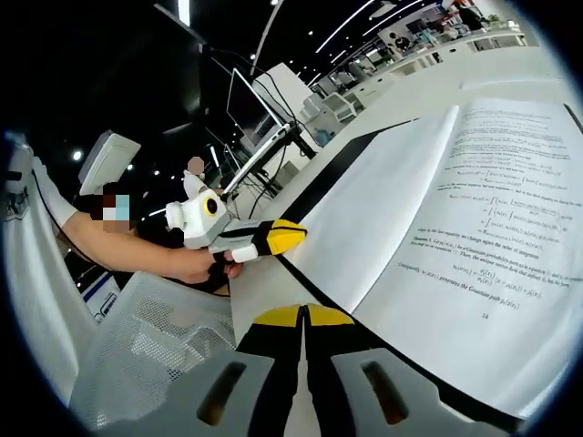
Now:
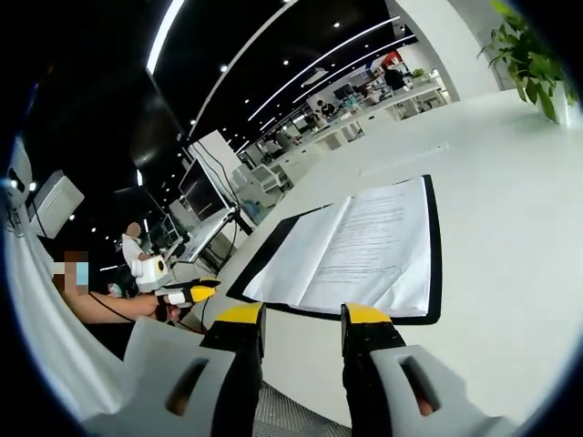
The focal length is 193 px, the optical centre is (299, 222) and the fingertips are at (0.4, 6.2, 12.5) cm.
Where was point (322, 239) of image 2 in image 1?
[421, 163]
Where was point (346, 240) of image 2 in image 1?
[474, 168]
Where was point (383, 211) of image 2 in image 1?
[529, 134]
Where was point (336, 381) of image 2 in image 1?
out of view
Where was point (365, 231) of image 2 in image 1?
[509, 160]
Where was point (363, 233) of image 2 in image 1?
[509, 161]
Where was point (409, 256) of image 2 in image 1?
out of view
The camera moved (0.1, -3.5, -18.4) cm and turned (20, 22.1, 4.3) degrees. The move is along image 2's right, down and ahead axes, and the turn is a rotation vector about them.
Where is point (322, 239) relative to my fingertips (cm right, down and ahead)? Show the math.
Match in image 1: (421, 163)
Lens distortion: too large to triangulate
Depth ≈ 39.1 cm
Right of the camera = (x - centre x) * depth / focal length = (322 - 299) * 39.1 / 193 = 4.7 cm
Down from the camera = (y - centre y) * depth / focal length = (239 - 222) * 39.1 / 193 = 3.4 cm
Offset = (right, down, depth) - fingertips = (4.7, 3.4, 39.1) - (0.4, 6.2, 12.5) = (4.3, -2.8, 26.6) cm
Is that point where the fingertips would close? no
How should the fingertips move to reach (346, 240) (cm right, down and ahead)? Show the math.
Match in image 1: (474, 168)
Lens distortion: too large to triangulate
Depth ≈ 32.9 cm
Right of the camera ≈ 8.2 cm
Down from the camera ≈ 3.1 cm
Offset = (right, down, depth) - fingertips = (8.2, 3.1, 32.9) - (0.4, 6.2, 12.5) = (7.8, -3.1, 20.4) cm
Is that point where the fingertips would close? no
